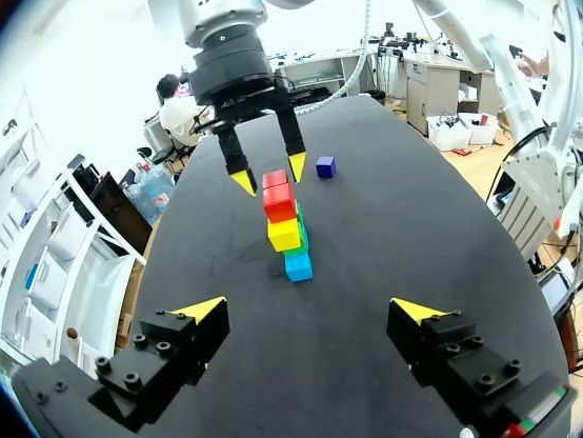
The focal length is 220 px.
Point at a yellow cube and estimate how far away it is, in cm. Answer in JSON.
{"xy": [283, 234], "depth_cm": 24.4}
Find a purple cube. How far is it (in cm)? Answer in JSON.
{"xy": [325, 167], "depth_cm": 41.9}
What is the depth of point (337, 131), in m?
0.568
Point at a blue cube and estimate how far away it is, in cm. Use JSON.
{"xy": [298, 263], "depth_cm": 28.0}
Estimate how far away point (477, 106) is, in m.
1.616
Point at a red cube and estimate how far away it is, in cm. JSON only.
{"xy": [279, 197], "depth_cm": 23.9}
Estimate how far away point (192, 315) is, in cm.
8.6
